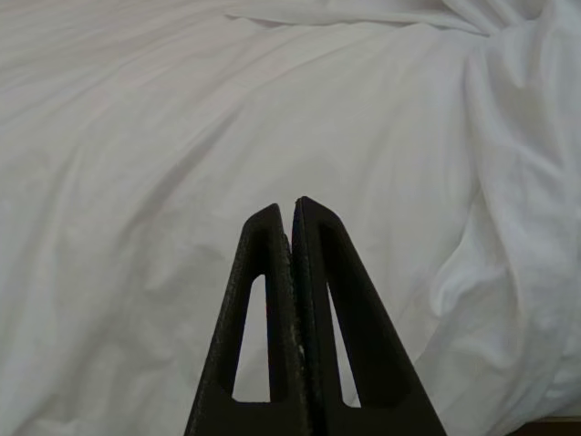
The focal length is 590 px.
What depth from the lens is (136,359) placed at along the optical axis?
0.444 m

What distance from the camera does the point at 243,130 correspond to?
464 millimetres

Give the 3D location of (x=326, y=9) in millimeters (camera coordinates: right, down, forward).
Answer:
(37, -213, 619)

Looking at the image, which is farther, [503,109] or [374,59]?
[374,59]

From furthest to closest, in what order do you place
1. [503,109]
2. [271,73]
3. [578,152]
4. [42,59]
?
1. [42,59]
2. [271,73]
3. [503,109]
4. [578,152]

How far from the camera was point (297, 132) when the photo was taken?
1.516 feet

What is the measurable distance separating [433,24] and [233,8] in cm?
24.4

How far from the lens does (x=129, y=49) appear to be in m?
0.594

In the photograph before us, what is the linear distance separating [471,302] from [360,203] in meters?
0.105

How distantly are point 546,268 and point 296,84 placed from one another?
9.29 inches

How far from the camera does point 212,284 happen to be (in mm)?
434

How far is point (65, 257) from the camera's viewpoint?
0.427 metres

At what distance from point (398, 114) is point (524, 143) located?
0.096m

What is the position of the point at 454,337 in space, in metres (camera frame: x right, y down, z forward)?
(0.110, 0.080, 0.404)

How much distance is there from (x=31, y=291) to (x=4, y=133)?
0.472ft

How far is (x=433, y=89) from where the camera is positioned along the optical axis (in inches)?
18.71

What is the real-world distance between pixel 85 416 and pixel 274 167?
23.8 cm

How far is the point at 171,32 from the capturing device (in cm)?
63.6

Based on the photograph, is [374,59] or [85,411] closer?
[85,411]

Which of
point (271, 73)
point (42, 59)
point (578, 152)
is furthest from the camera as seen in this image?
point (42, 59)

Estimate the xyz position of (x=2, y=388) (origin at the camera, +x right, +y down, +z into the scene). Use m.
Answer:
(-0.213, 0.126, 0.413)

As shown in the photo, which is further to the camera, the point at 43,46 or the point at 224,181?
the point at 43,46

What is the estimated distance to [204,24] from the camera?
2.124 ft
